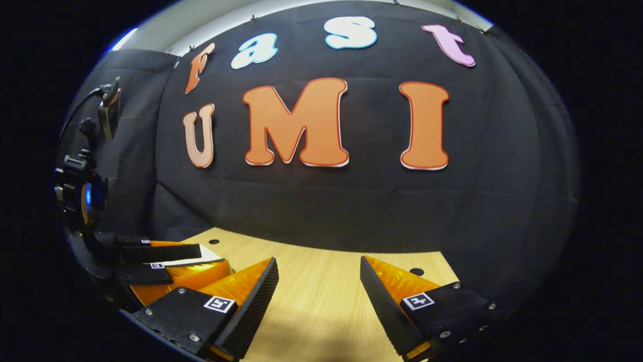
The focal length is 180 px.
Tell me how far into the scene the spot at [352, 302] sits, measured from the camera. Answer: Around 37.3 cm.
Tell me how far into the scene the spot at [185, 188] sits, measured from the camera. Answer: Around 70.8 cm.
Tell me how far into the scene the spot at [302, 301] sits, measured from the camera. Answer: Around 37.9 cm.
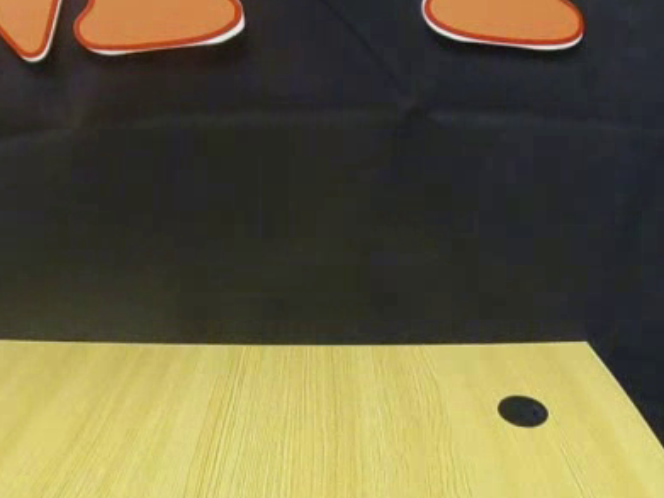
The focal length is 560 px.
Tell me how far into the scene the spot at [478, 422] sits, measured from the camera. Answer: Around 51.7 cm.
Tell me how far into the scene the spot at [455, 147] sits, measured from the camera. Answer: Around 49.4 cm.
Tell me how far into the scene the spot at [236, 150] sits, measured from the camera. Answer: Around 48.8 cm.
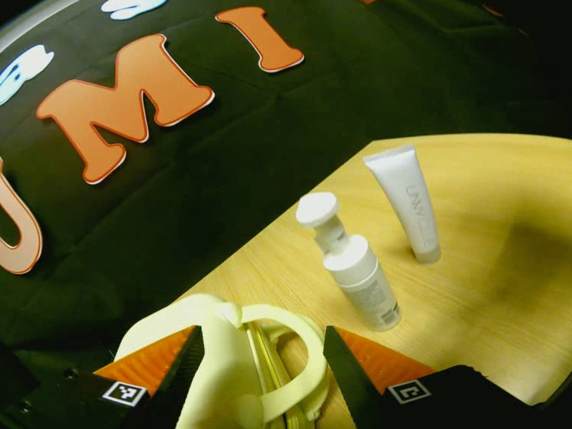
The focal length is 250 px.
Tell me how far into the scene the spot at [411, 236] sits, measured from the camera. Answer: Around 29.2 cm.
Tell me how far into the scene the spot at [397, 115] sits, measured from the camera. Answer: Around 74.6 cm.
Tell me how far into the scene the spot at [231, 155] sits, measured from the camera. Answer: Around 64.3 cm.
